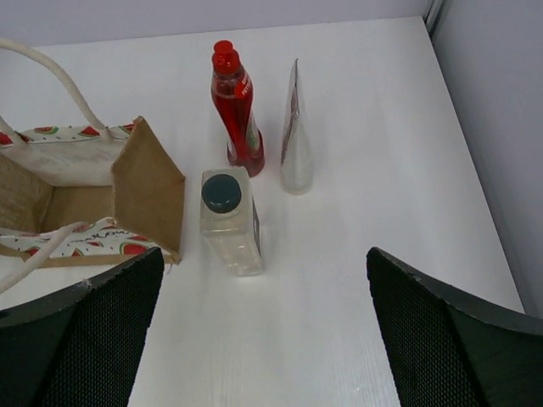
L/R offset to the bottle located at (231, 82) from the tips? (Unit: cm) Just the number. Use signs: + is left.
4.0
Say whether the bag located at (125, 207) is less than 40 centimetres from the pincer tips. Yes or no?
yes
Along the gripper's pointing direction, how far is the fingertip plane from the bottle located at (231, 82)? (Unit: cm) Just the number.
25.9
